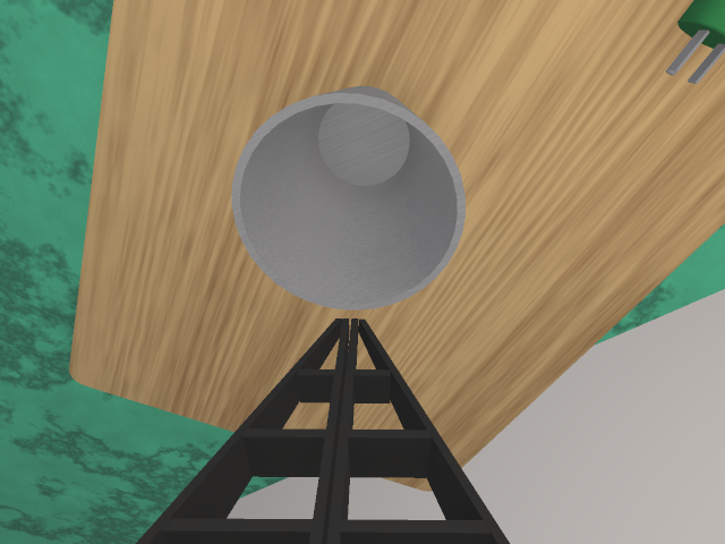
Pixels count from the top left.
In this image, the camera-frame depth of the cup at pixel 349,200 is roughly 23.6 centimeters.
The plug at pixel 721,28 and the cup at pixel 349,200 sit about 19.1 centimeters from each other.
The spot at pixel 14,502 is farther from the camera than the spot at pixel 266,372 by 14.1 centimeters.
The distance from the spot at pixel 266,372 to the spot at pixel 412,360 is 12.5 centimeters.
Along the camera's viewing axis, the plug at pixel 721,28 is 17.5 centimeters out.
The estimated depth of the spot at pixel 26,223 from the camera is 28.6 centimeters.
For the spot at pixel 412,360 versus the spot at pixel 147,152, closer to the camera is the spot at pixel 147,152.
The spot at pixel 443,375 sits 34.1 centimeters from the camera.
